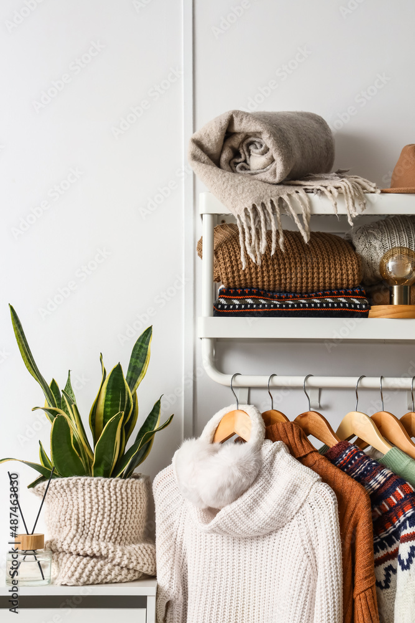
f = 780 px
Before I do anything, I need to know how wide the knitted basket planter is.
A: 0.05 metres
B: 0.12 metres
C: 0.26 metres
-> C
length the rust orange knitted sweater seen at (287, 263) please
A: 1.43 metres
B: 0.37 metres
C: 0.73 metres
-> B
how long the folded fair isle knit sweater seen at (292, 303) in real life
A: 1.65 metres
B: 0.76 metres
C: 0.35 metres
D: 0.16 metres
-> C
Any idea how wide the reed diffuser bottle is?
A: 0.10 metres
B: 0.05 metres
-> A
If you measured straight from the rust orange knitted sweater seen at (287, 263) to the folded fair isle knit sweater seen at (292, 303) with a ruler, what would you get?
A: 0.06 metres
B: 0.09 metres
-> B
